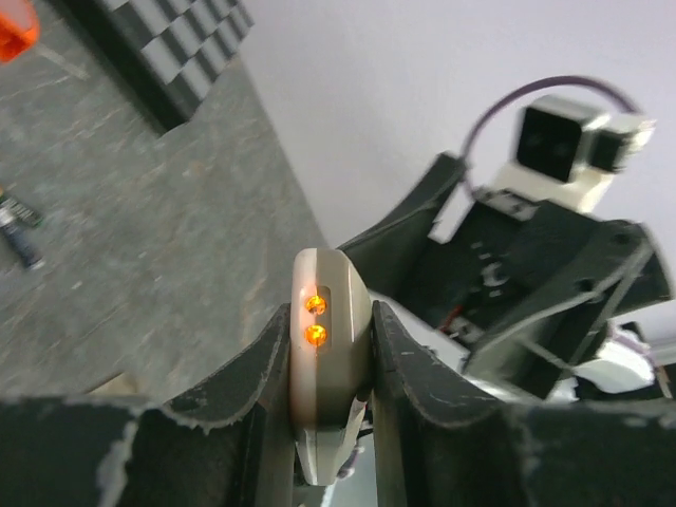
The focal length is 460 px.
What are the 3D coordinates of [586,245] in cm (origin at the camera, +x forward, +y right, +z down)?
(23.0, 12.7, -0.4)

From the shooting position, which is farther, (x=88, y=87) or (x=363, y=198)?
(x=363, y=198)

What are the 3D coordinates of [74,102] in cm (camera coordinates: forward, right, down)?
(36.5, -21.2, -12.1)

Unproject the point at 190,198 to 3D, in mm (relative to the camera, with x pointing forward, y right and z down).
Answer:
(467, -150, -57)

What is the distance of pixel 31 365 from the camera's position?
10.73 inches

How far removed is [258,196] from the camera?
60.4 cm

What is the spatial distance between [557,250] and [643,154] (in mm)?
547

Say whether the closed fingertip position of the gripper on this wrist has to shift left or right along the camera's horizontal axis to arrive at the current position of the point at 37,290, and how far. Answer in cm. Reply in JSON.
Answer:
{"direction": "left", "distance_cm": 19.1}

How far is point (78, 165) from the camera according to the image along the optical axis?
0.351 m

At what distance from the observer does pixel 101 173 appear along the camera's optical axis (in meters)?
0.369

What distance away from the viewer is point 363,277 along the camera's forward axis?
0.836 ft

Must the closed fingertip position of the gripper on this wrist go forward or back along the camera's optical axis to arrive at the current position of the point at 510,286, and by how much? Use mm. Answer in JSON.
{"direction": "forward", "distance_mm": 114}

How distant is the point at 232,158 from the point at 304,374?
50.1cm

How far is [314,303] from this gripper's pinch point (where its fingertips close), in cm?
3.6

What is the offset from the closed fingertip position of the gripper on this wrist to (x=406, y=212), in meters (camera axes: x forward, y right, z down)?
(0.115, 0.040, -0.043)

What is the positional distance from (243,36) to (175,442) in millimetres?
672

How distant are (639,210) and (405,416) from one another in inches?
30.68

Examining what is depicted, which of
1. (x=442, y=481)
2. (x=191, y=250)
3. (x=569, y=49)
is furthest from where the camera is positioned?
(x=569, y=49)

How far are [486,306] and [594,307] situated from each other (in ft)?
0.197

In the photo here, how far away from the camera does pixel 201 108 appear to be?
1.775 feet

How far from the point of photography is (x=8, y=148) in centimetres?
30.2

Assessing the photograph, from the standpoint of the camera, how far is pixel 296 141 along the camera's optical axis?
0.756 m

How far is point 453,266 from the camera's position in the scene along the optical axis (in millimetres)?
280

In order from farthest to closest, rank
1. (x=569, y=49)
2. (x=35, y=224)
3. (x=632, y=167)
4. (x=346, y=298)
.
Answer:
1. (x=632, y=167)
2. (x=569, y=49)
3. (x=35, y=224)
4. (x=346, y=298)

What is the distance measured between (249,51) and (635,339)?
66.4 centimetres

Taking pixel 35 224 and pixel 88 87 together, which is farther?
pixel 88 87
